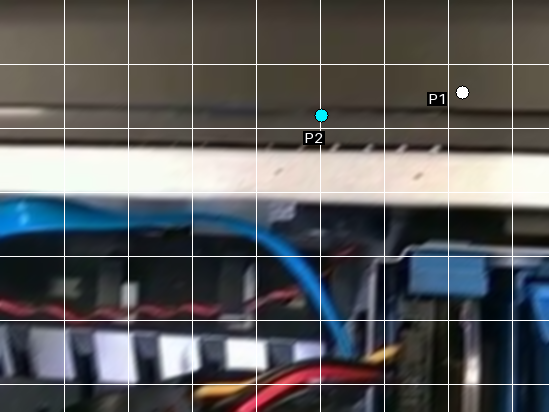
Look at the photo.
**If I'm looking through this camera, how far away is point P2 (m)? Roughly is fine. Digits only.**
0.17

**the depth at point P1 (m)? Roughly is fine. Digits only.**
0.16

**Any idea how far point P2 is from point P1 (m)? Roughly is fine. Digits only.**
0.03

